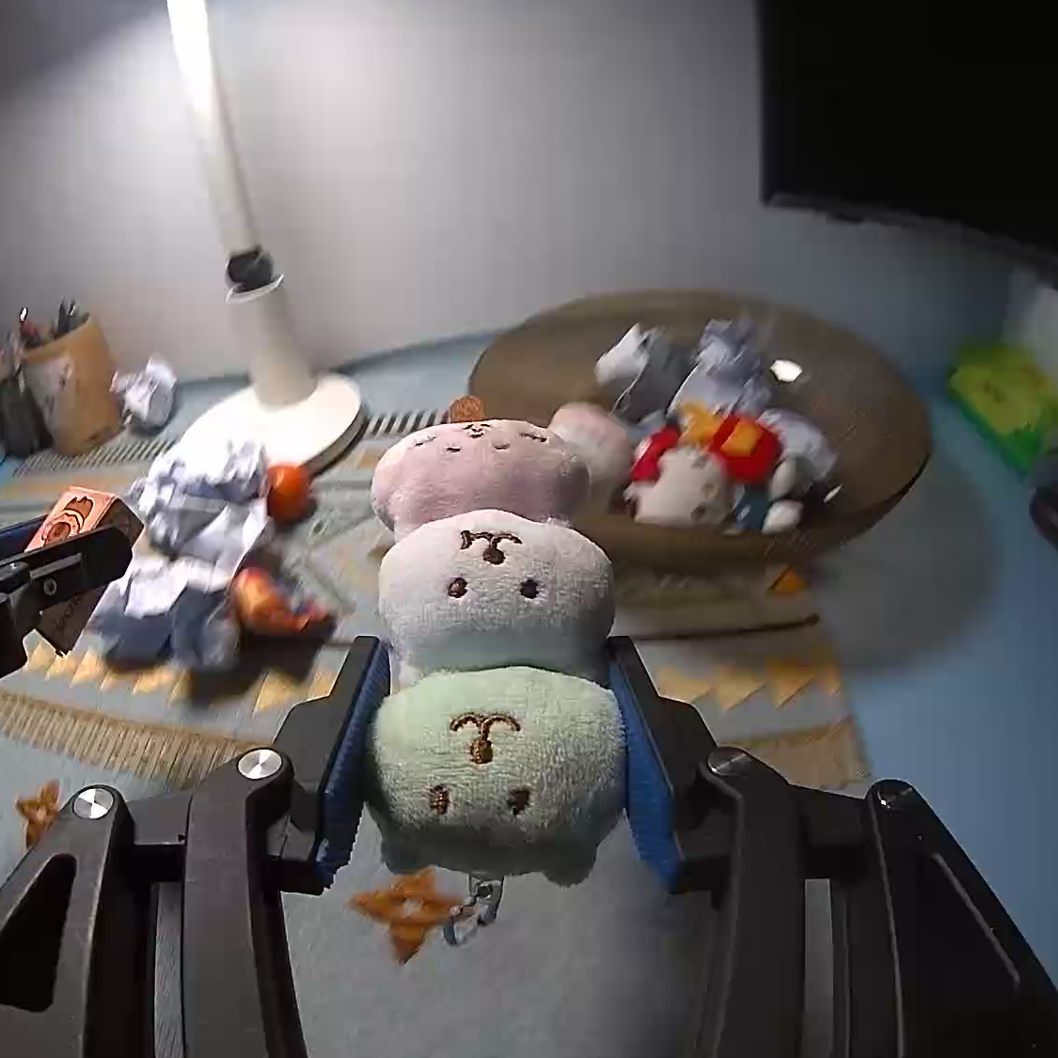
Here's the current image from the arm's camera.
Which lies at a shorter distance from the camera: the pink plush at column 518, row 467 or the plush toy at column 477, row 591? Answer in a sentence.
Out of the pink plush at column 518, row 467 and the plush toy at column 477, row 591, closest to the camera is the plush toy.
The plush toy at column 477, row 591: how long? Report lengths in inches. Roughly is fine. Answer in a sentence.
Lengthwise, the plush toy at column 477, row 591 comes in at around 2 inches.
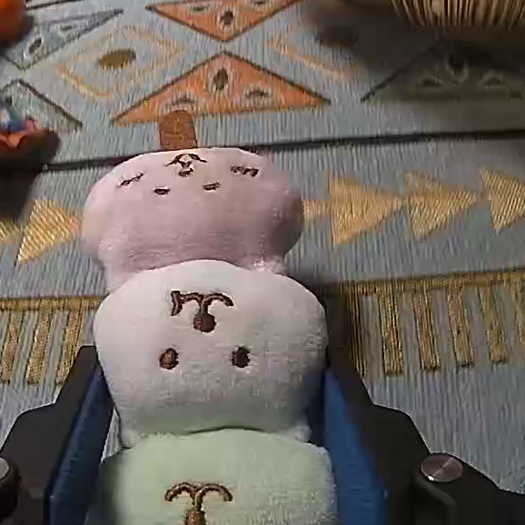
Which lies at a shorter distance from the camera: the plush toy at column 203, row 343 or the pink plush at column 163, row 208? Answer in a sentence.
Out of the plush toy at column 203, row 343 and the pink plush at column 163, row 208, closest to the camera is the plush toy.
